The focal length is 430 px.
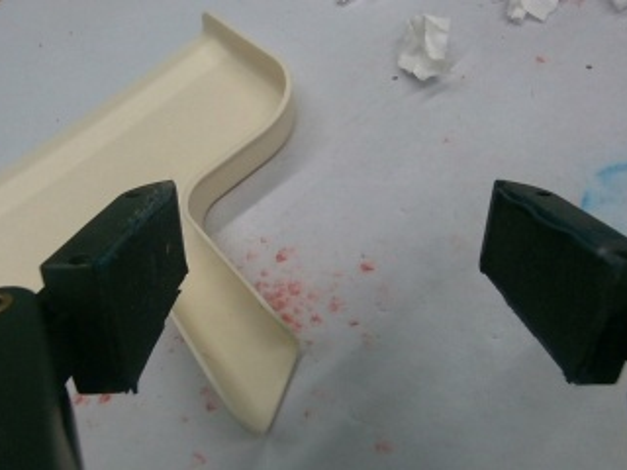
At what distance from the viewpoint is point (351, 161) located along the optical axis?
0.178 meters

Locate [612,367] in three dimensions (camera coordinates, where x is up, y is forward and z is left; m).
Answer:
(-0.024, 0.077, -0.055)

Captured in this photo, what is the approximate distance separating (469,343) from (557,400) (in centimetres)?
2.8

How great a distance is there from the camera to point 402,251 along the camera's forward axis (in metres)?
0.155

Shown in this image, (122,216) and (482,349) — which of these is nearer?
(122,216)

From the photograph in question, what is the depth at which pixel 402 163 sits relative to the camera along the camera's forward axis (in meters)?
0.173

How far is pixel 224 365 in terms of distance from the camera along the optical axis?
145 millimetres

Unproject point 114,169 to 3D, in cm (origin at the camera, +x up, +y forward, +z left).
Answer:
(3.1, 19.9, 9.4)

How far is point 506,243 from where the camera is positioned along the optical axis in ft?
0.313

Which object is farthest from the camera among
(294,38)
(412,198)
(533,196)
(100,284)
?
(294,38)

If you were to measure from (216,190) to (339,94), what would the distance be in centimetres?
7.5

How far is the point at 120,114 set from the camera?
217 millimetres

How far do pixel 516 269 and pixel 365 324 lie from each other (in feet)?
0.203

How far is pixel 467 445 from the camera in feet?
0.400

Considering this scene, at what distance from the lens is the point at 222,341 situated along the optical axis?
149 millimetres

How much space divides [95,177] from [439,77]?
0.548 ft

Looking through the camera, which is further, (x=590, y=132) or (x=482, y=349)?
(x=590, y=132)
